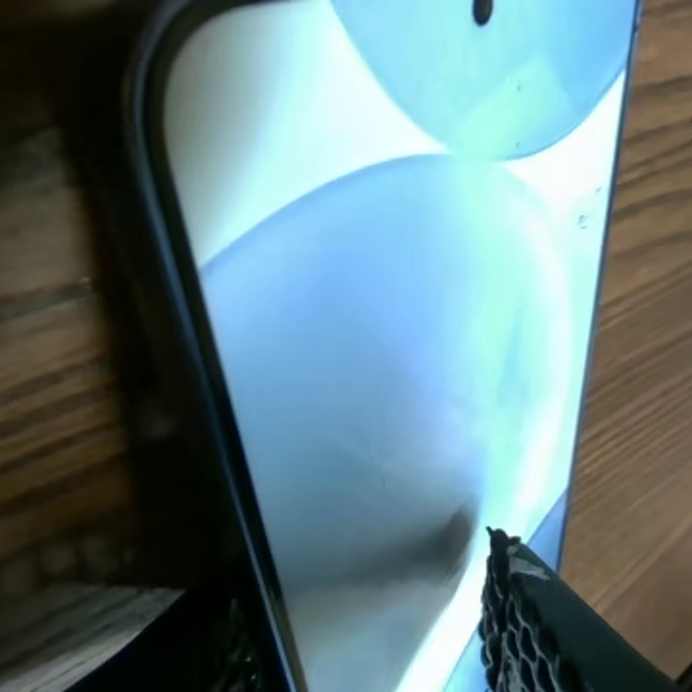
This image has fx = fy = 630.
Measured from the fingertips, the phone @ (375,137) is 6.3cm away.
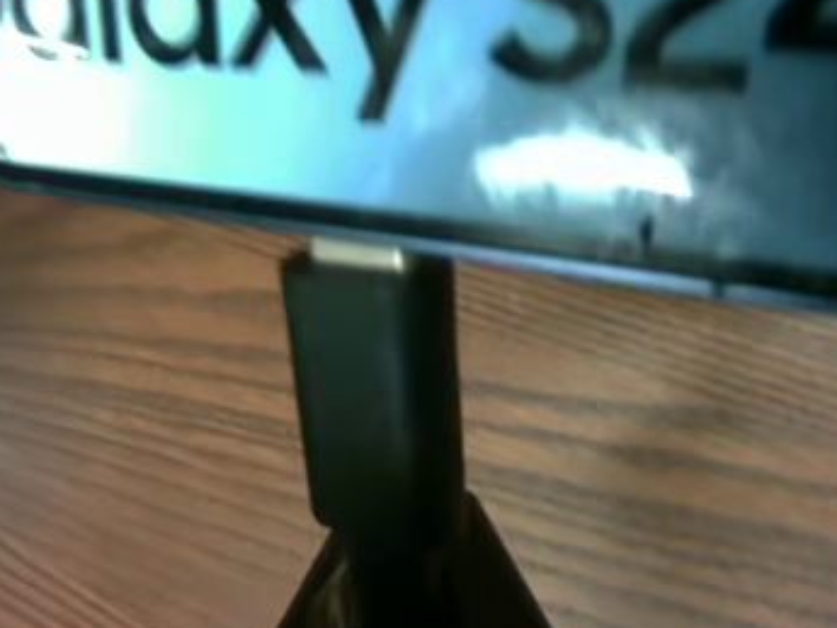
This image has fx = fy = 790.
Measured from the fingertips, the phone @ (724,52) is 7.5cm away.
